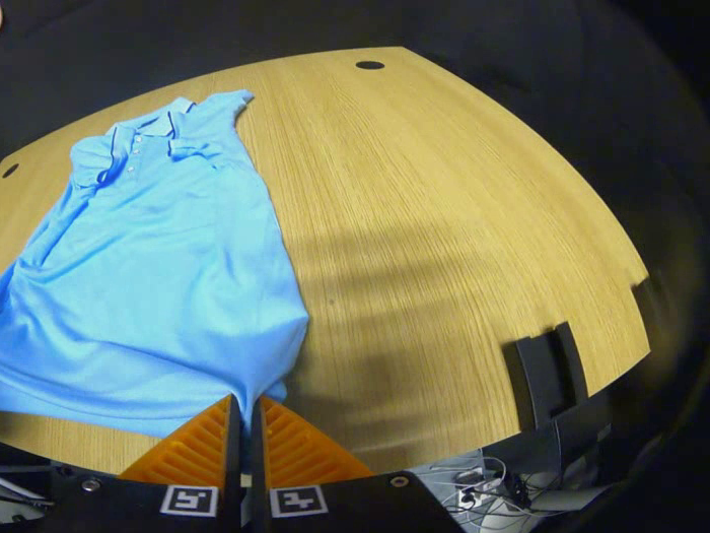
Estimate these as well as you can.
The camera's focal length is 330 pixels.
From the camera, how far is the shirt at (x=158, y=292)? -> About 21.6 cm
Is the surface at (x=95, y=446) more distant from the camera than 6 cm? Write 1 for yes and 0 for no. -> 1
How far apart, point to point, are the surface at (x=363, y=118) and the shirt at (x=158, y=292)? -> About 32.5 cm
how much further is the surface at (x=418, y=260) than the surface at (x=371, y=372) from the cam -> About 5.0 cm
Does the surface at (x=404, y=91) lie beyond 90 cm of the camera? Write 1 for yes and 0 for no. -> 0
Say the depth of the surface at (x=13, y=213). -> About 28.4 cm
